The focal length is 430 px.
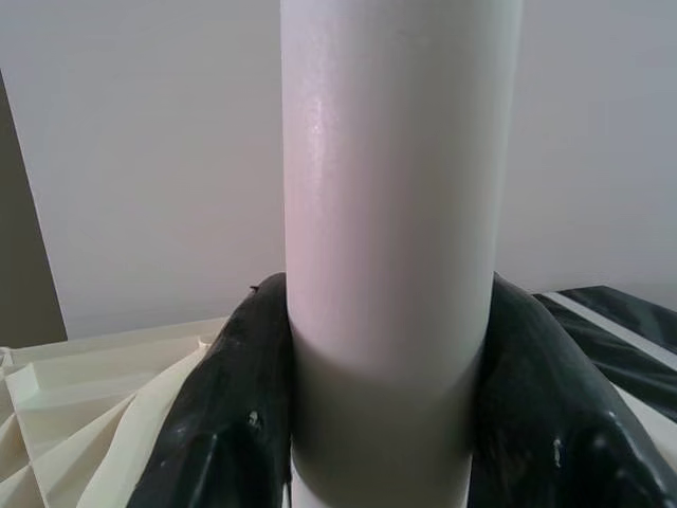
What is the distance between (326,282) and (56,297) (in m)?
0.638

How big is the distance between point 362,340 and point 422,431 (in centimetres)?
1.8

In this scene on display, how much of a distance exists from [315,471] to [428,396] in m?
0.025

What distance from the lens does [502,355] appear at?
62 millimetres

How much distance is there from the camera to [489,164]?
6.0cm

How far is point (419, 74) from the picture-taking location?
0.183ft

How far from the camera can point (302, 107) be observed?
0.202 feet

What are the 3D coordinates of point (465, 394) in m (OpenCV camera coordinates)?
(0.020, 0.023, 0.067)

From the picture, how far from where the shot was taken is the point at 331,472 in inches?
2.80

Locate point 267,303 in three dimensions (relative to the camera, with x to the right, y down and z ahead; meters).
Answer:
(-0.012, 0.009, 0.072)

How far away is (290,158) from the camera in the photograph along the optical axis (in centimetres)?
6.6

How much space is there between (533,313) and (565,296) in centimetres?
61.1

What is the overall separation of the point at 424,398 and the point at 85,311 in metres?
0.623

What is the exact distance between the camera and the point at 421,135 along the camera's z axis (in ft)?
0.188

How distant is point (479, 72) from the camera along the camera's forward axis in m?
0.057

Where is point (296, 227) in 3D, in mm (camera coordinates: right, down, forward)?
(-6, -4, 66)

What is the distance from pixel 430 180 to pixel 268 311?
3.3cm

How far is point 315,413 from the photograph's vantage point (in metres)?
0.070
